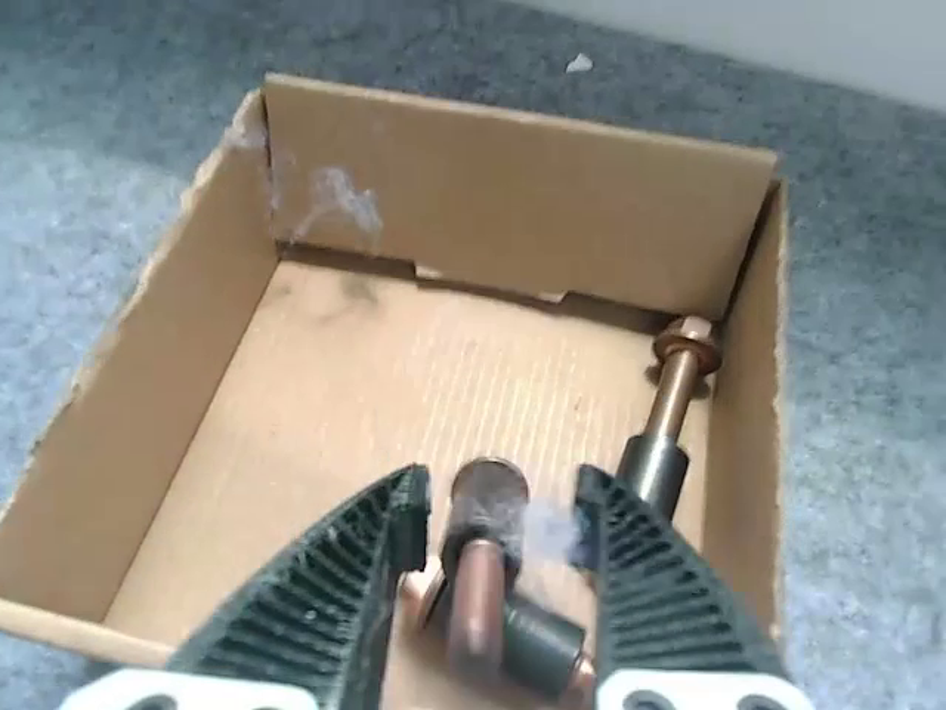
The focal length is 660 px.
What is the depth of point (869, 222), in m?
0.240
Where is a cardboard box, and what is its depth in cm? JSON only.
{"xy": [518, 194], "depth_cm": 19.5}
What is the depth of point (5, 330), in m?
0.217
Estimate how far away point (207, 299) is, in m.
0.190
